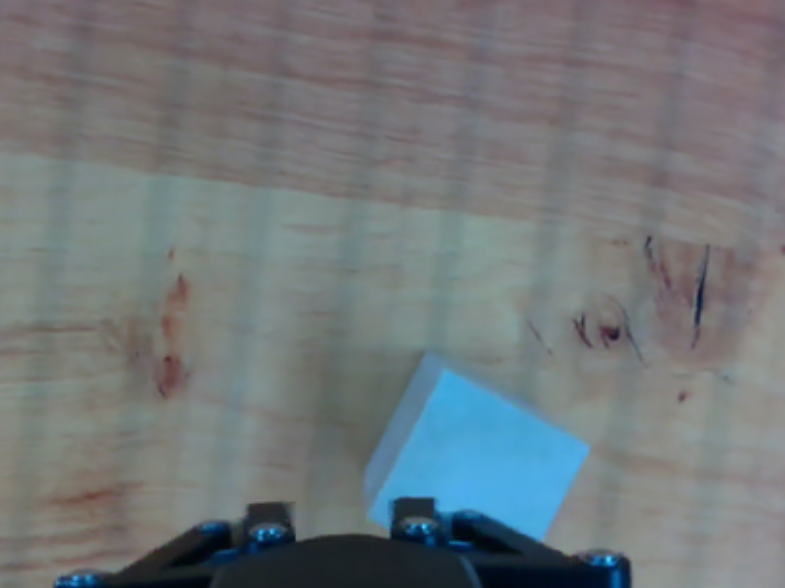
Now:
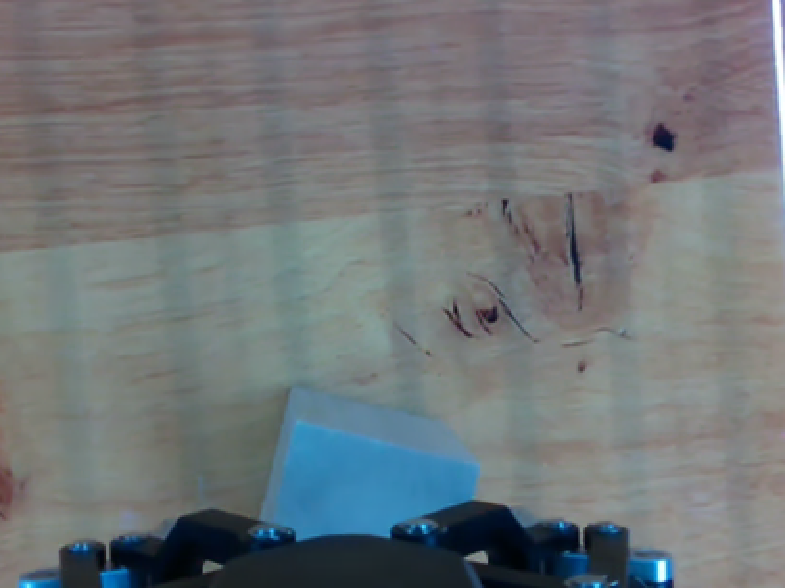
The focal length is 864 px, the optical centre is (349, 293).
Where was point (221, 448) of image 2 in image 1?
[356, 388]
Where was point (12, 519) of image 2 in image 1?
[171, 401]
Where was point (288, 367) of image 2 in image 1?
[428, 334]
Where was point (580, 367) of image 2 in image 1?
[681, 397]
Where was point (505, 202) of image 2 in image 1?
[649, 239]
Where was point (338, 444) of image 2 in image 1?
[476, 399]
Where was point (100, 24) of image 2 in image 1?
[346, 11]
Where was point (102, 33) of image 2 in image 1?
[345, 19]
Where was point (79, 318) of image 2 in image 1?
[267, 249]
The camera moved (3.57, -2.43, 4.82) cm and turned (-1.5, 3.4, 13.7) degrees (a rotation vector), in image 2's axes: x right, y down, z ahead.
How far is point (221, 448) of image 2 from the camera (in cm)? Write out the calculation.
Match in image 1: (356, 388)
Lens distortion: small
Without the rotation = (356, 388) rotated by (1.5, -3.4, -13.7) degrees = (325, 367)
Disparity in x = 325 - 221 = 104 px
Pixels from centre = 325 - 349 = -24 px
Depth = (focal length × move right - pixels from centre × move ahead) / disparity = (864 × 3.57 - (-24) × 4.82) / 104 = (3084.48 - (-115.68)) / 104 = 3200.16 / 104 = 30.8 cm
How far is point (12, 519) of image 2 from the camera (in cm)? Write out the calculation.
Match in image 1: (171, 401)
Lens distortion: small
Without the rotation = (171, 401) rotated by (1.5, -3.4, -13.7) degrees = (147, 425)
Disparity in x = 147 - 12 = 135 px
Pixels from centre = 147 - 349 = -202 px
Depth = (focal length × move right - pixels from centre × move ahead) / disparity = (864 × 3.57 - (-202) × 4.82) / 135 = (3084.48 - (-973.64)) / 135 = 4058.12 / 135 = 30.1 cm
